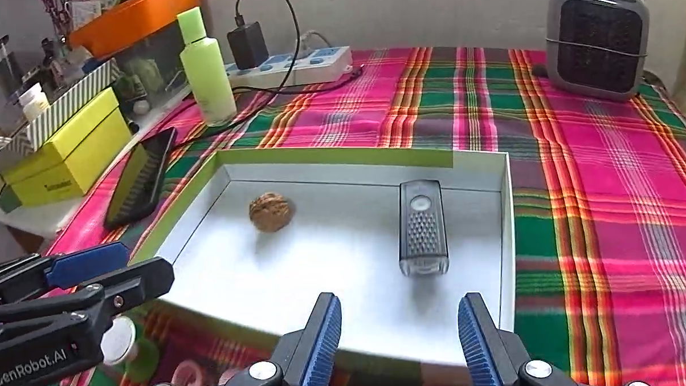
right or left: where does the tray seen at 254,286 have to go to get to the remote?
right
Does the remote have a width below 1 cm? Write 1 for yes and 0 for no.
0
